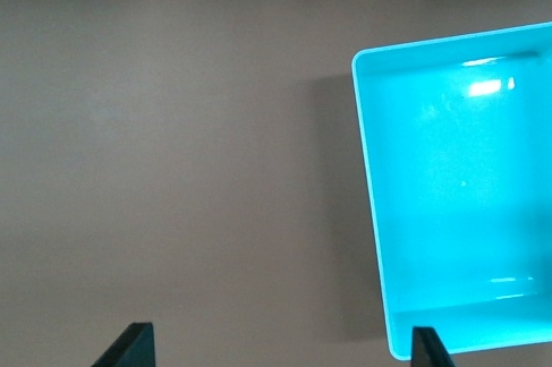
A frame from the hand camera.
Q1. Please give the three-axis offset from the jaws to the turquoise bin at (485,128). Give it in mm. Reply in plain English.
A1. 221 millimetres to the right, 74 millimetres up and 378 millimetres forward to reach the turquoise bin at (485,128).

